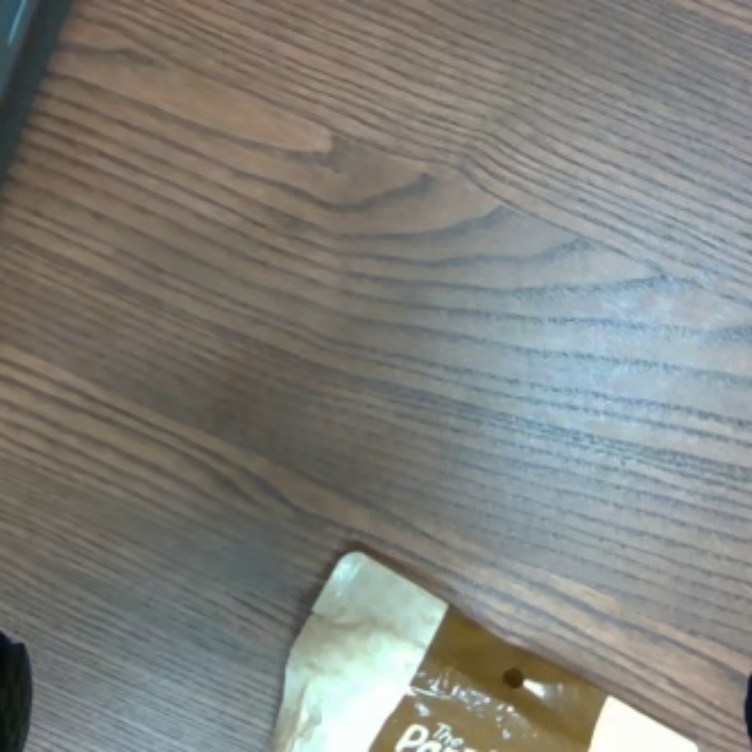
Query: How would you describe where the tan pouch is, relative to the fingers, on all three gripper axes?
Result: right: 2.4 centimeters, then down: 14.9 centimeters, then forward: 12.0 centimeters
